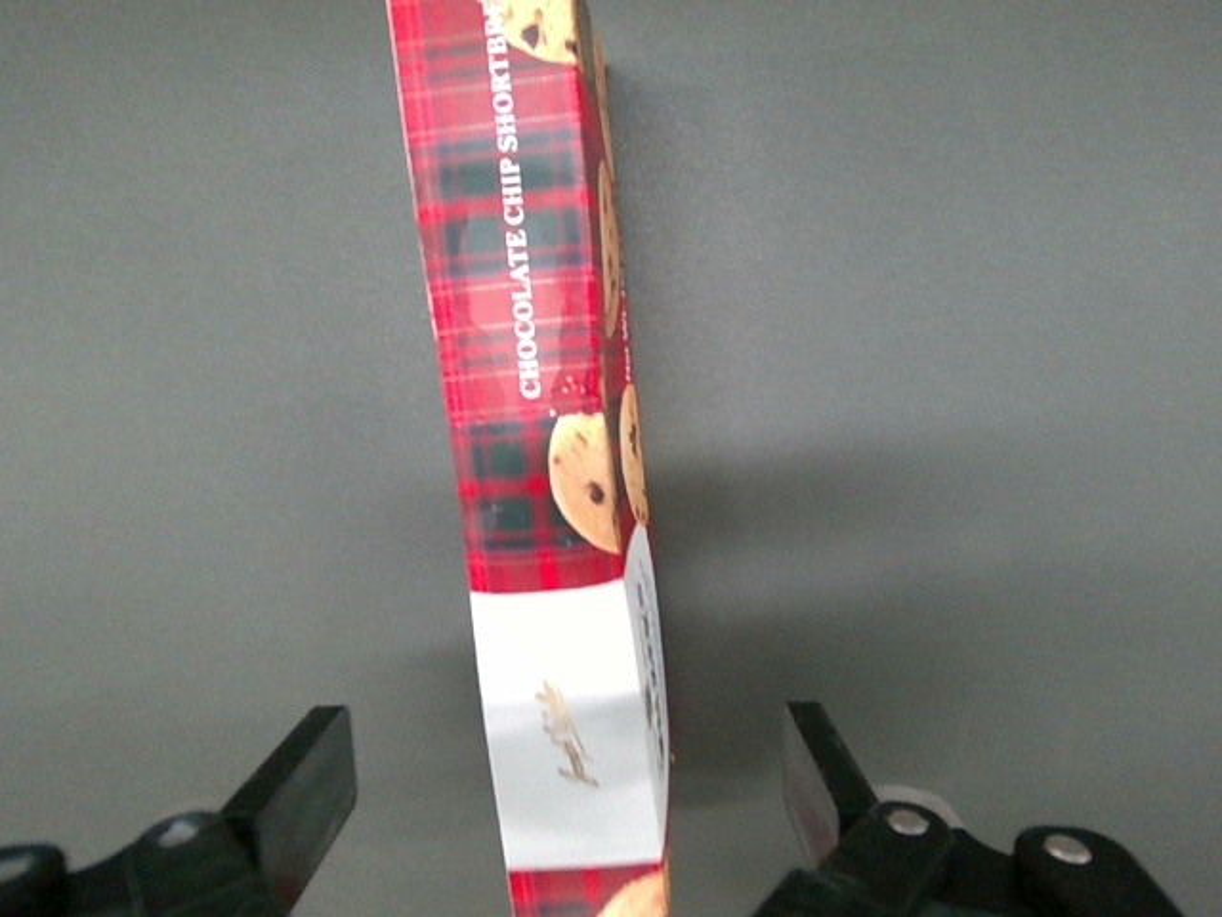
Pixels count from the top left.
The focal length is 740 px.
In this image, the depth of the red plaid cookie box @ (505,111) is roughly 160 mm.
